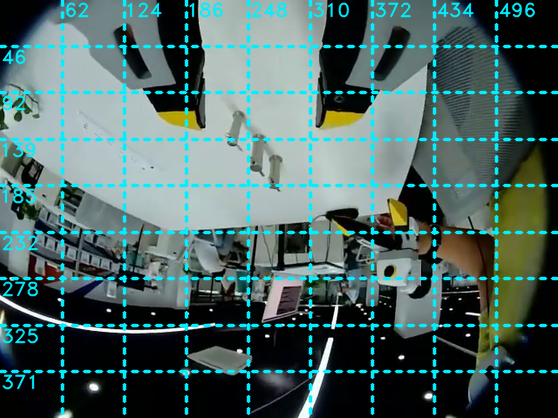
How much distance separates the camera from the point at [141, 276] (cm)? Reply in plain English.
The point at [141, 276] sits 297 centimetres from the camera.
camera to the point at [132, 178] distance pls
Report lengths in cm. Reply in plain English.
The point at [132, 178] sits 46 centimetres from the camera.
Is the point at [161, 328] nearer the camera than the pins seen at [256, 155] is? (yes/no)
No.
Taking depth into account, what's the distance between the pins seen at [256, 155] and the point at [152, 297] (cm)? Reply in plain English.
The vector from the pins seen at [256, 155] to the point at [152, 297] has a length of 602 centimetres.
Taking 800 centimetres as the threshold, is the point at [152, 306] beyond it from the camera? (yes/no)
No.
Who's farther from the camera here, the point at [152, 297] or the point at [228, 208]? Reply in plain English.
For the point at [152, 297] versus the point at [228, 208], the deeper object is the point at [152, 297].
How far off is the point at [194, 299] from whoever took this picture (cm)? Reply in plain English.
The photo places the point at [194, 299] at a depth of 540 centimetres.
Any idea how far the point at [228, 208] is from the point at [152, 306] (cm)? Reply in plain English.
Measured point to point, the point at [228, 208] and the point at [152, 306] are 585 centimetres apart.
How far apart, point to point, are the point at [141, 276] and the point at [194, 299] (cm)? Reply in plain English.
As the crow flies, the point at [141, 276] to the point at [194, 299] is 296 centimetres.
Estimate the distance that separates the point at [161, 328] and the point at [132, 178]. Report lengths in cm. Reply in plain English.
Measured point to point, the point at [161, 328] and the point at [132, 178] are 533 centimetres apart.
